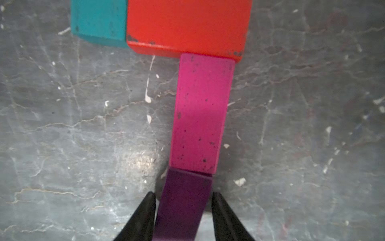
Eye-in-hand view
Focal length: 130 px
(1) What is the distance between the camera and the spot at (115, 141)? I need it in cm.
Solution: 9 cm
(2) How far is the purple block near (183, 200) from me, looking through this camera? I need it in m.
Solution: 0.08 m
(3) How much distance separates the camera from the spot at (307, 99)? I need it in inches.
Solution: 3 in
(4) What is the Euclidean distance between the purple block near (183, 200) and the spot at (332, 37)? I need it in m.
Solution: 0.12 m
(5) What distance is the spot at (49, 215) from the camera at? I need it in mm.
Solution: 110 mm
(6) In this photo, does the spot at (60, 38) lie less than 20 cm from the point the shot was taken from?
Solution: yes
